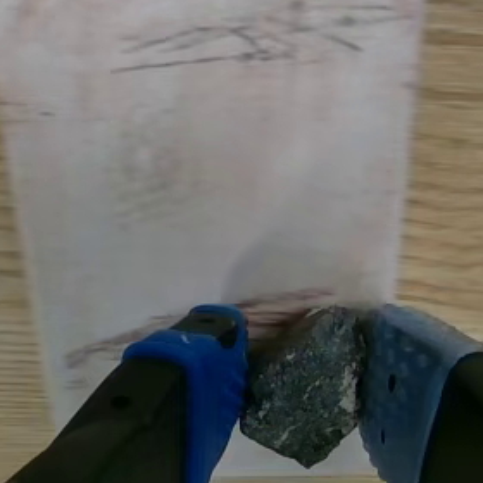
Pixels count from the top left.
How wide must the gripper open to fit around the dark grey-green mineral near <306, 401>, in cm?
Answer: 2.0 cm
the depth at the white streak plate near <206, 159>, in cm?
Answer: 10.1 cm
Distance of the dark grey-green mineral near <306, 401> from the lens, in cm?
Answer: 12.9 cm
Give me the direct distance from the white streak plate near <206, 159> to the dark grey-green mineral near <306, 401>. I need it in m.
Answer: 0.051 m
